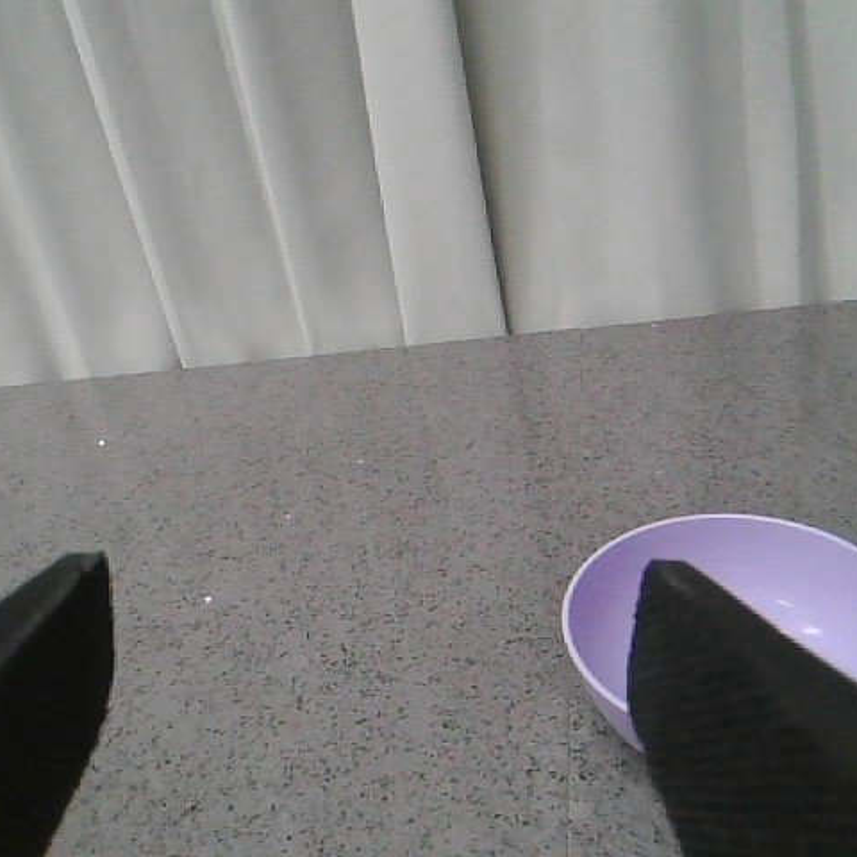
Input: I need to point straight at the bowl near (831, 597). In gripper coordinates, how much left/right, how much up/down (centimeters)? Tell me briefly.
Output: It's 20.1 cm right and 15.0 cm down.
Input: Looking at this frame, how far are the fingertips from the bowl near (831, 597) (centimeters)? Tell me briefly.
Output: The bowl near (831, 597) sits 33.9 cm from the gripper's fingertips.
